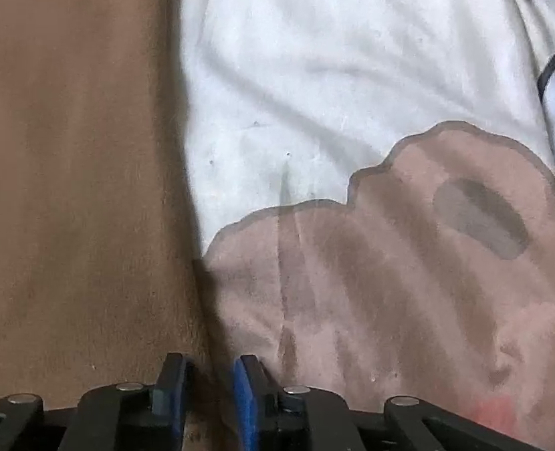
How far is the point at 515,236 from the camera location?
0.144 meters

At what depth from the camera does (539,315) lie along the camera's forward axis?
13.3 centimetres

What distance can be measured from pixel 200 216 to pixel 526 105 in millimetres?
122

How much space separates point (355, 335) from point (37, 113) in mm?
169

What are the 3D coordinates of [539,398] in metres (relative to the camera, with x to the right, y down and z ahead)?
(0.078, 0.049, 0.124)

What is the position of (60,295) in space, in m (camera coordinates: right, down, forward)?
(-0.082, 0.026, 0.174)

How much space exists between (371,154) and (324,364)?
0.070m

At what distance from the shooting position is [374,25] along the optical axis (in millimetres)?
179

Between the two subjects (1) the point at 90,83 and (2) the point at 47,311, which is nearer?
(2) the point at 47,311

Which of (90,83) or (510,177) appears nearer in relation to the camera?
(510,177)

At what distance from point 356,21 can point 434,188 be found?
0.246 ft

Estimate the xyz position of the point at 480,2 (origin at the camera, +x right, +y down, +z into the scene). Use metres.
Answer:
(0.079, -0.085, 0.166)

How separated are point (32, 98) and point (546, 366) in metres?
0.235

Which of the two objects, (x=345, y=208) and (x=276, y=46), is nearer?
(x=345, y=208)

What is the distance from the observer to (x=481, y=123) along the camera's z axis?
0.158 metres

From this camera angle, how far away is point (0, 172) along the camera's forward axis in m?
0.201

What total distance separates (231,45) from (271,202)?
0.243ft

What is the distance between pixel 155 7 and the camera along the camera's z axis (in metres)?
0.208

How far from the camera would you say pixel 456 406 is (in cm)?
13.8

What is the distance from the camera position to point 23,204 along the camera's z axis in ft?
0.629

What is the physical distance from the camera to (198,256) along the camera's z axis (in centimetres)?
16.7
